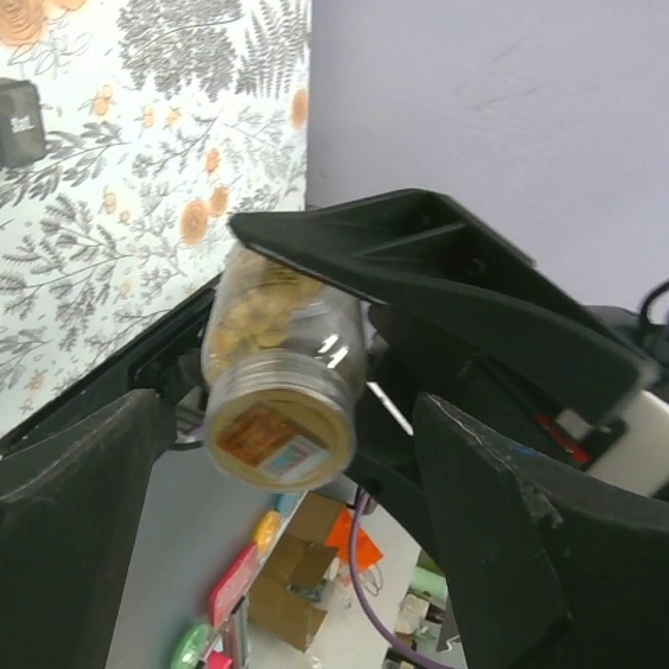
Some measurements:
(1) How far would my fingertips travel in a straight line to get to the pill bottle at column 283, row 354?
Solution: It's 16 mm.
